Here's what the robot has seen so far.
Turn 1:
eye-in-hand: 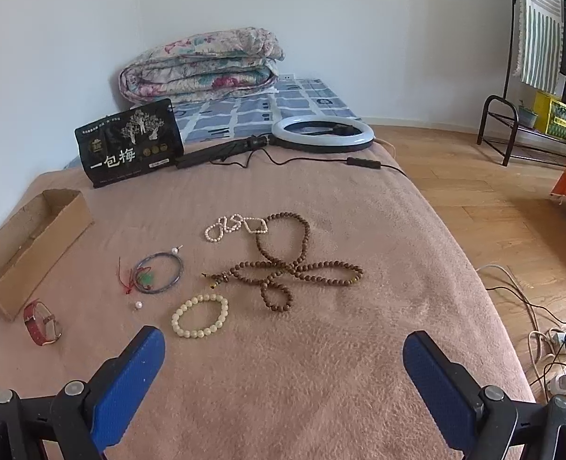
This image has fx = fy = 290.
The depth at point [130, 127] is twenty-one inches.
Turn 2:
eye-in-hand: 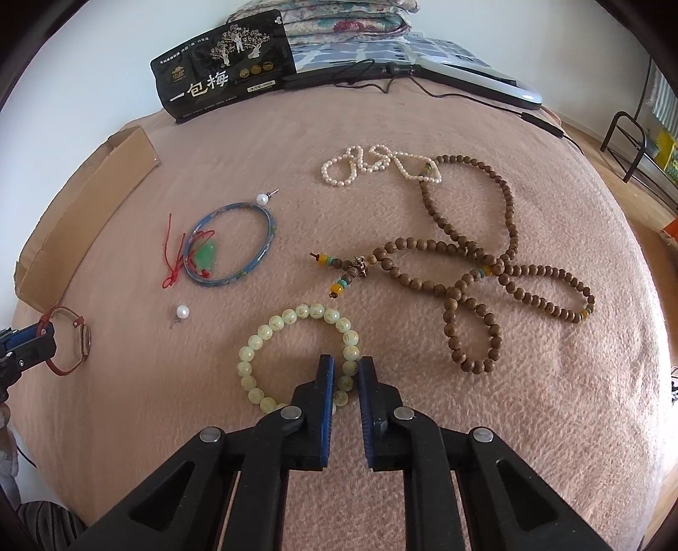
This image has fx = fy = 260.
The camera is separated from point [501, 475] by two inches.
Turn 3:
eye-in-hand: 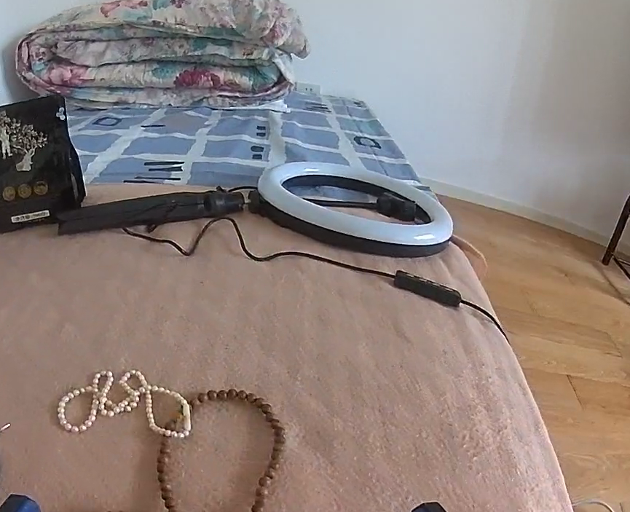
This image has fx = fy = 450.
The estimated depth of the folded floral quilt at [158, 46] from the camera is forty inches.
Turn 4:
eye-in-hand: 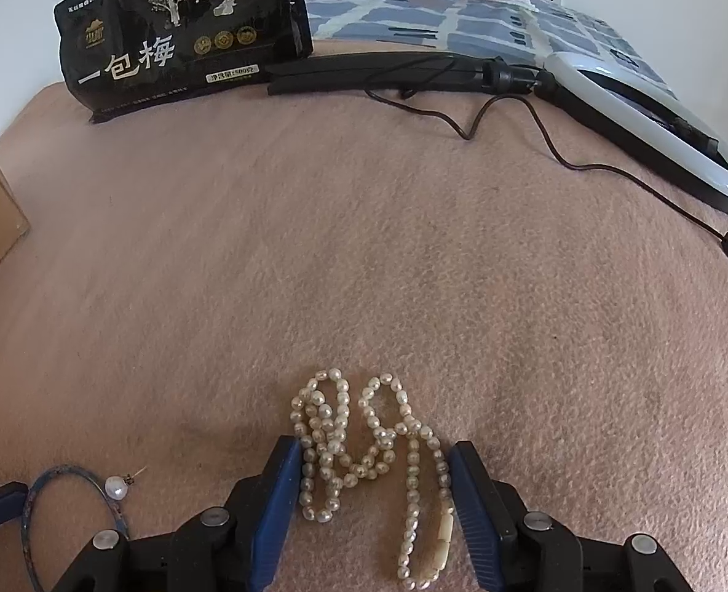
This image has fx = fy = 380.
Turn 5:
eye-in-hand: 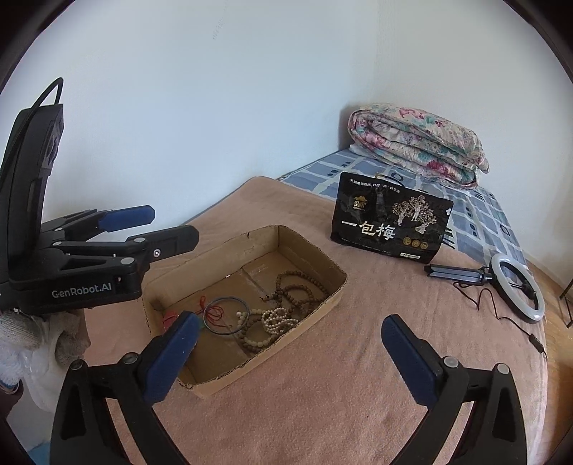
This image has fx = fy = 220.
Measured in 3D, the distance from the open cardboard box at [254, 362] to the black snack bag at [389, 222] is fourteen inches.
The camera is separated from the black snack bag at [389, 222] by sixteen inches.
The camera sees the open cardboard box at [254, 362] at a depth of nine inches.
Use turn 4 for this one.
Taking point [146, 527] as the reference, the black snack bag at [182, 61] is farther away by six inches.
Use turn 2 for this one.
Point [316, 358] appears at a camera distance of five inches.
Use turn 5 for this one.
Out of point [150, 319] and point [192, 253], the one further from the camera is point [192, 253].
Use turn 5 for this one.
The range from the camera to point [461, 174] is thirty-one inches.
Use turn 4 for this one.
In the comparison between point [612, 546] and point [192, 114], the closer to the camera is point [612, 546].
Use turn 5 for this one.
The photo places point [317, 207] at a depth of twenty-two inches.
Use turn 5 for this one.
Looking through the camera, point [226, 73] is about fifteen inches away.
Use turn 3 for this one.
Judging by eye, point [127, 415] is ten inches from the camera.
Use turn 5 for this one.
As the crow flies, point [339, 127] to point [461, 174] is twenty-six inches.
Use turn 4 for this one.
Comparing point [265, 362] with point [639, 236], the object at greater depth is point [639, 236].
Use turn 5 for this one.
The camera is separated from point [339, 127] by thirty-nine inches.
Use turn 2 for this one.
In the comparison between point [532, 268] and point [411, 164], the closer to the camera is point [532, 268].
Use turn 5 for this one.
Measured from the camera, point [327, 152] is thirty-nine inches away.
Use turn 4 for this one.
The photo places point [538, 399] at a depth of five inches.
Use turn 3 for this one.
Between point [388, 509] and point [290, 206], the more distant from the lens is point [290, 206].
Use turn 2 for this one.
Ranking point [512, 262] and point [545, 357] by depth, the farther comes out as point [512, 262].
